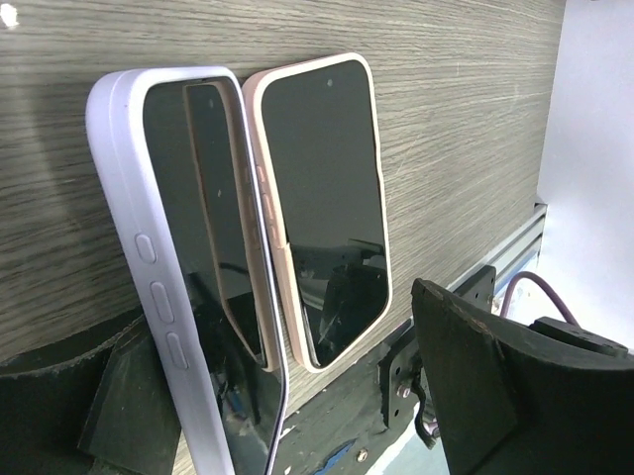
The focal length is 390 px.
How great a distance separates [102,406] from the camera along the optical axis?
7.5 cm

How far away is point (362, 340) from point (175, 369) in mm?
167

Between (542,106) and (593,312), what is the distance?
32.0cm

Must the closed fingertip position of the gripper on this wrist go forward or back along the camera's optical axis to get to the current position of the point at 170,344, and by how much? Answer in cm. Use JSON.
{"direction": "back", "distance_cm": 4.9}

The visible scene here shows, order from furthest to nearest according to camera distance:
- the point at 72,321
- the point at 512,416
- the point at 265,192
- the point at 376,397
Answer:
1. the point at 376,397
2. the point at 265,192
3. the point at 72,321
4. the point at 512,416

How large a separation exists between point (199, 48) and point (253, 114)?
28mm

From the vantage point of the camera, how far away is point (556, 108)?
470 millimetres

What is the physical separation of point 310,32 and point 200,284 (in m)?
0.124

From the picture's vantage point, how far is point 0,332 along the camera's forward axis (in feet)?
0.355

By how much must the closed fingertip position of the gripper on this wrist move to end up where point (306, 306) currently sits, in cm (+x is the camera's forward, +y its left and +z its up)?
(3.7, 0.2, -1.4)

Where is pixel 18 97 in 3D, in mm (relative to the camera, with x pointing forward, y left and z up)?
(100, 78, 37)

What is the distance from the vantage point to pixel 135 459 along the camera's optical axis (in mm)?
89

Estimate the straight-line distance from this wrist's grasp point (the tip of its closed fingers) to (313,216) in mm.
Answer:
39

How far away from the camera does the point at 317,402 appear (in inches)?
9.09

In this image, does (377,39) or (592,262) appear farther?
(592,262)

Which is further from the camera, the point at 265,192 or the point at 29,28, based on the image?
the point at 265,192

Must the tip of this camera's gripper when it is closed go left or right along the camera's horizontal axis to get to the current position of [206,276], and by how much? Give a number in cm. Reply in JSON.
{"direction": "left", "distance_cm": 2.6}

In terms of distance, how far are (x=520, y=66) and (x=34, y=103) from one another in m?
0.391

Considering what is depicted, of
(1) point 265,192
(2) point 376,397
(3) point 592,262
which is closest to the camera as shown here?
(1) point 265,192

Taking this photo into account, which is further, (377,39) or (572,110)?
(572,110)

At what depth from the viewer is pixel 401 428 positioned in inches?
12.69

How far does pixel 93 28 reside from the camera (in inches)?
4.30

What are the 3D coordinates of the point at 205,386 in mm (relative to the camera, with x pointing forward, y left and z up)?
(107, 31, -41)

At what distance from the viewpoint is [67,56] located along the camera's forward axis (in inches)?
4.18

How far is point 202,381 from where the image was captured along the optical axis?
10.6cm

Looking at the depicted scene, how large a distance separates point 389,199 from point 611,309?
1.607 ft

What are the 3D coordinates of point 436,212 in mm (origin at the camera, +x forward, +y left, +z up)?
(294, -89, 21)
